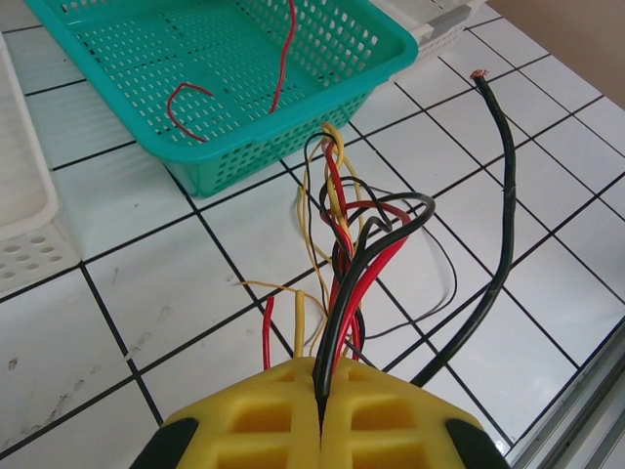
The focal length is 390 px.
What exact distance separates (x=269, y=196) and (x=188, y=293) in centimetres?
11.6

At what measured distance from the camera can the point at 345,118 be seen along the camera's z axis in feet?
1.292

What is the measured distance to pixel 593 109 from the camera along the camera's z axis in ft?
1.751

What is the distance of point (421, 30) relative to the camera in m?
0.403

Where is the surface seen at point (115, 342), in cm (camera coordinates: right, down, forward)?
(-14.1, 7.6, 27.7)

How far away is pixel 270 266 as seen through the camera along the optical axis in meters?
0.328

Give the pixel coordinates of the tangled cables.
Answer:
(343,234)

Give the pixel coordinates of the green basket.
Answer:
[253, 146]

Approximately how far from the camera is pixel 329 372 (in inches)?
2.96

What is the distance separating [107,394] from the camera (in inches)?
10.21

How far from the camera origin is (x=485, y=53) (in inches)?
21.93

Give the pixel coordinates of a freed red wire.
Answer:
(283,60)

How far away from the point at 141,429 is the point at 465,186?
370 mm

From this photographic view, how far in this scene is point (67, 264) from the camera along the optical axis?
28.9cm

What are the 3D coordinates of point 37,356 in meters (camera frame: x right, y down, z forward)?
(-0.188, 0.082, 0.263)

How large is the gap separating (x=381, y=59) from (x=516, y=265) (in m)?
0.239

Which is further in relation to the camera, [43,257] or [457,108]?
[457,108]

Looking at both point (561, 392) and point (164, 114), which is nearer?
point (561, 392)

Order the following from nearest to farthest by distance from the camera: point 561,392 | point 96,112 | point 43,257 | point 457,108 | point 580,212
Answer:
point 43,257
point 561,392
point 96,112
point 580,212
point 457,108

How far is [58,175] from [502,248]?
41.4cm
